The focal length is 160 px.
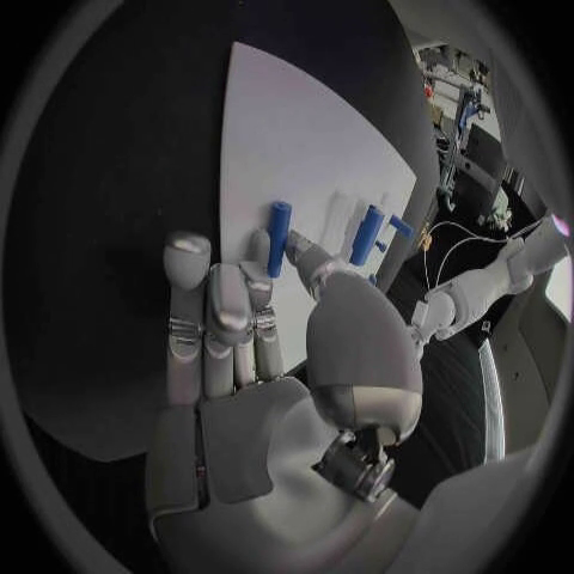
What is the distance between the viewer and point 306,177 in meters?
0.120

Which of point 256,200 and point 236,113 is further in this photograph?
point 256,200

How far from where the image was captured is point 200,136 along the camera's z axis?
2.65 inches

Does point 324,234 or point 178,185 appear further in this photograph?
point 324,234

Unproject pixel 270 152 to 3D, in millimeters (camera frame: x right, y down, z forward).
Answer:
(-9, -72, 93)

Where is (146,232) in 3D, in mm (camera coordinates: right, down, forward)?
(-85, -26, 74)

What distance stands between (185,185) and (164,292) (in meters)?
0.065

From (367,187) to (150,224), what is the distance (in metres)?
0.221

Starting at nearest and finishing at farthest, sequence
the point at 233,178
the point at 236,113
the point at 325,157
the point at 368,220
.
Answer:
the point at 236,113
the point at 233,178
the point at 325,157
the point at 368,220

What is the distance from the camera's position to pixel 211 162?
79mm

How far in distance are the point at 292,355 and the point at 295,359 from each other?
0.111ft

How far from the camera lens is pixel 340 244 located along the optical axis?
19.9cm

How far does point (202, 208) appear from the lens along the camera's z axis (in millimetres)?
91

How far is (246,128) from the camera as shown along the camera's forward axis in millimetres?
76

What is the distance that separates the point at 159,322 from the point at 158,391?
10.0cm

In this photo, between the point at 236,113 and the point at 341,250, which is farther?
the point at 341,250

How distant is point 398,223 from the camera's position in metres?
0.234

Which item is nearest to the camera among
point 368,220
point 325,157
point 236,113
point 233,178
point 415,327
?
point 236,113

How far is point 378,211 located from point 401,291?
2.170 metres

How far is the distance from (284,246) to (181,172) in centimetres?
8.5

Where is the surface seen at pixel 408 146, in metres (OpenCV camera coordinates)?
(0.207, -0.188, 0.181)

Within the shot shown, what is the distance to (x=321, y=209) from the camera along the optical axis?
0.148 m

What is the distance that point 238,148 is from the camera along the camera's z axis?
8.0 centimetres
